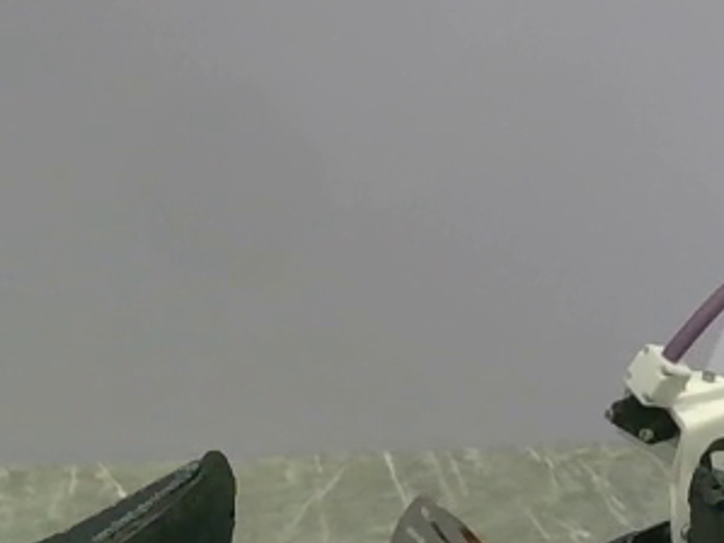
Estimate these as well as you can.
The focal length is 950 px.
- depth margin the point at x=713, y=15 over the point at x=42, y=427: 5 inches
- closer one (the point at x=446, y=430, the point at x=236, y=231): The point at x=236, y=231
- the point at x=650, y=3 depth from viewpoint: 30 inches
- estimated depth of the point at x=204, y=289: 28 inches
